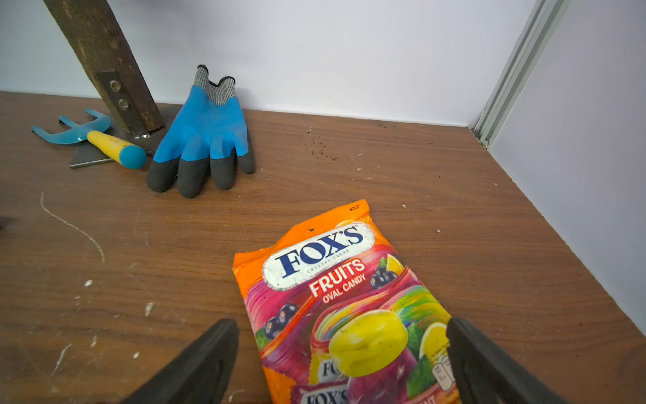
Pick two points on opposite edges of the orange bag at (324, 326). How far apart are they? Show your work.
Actual size: about 12.8 cm
Opposite edges: (258, 347), (431, 294)
Apparent size = sqrt((431 - 258)^2 + (347 - 294)^2) = 181 px
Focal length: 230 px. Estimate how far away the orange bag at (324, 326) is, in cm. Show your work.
Distance = focal length * actual size / apparent size = 230 * 12.8 / 181 = 16.3 cm
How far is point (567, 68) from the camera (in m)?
0.326
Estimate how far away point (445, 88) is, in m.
0.426
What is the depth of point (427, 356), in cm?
14.2
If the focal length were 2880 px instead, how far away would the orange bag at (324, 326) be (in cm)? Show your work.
Distance = focal length * actual size / apparent size = 2880 * 12.8 / 181 = 203.7 cm
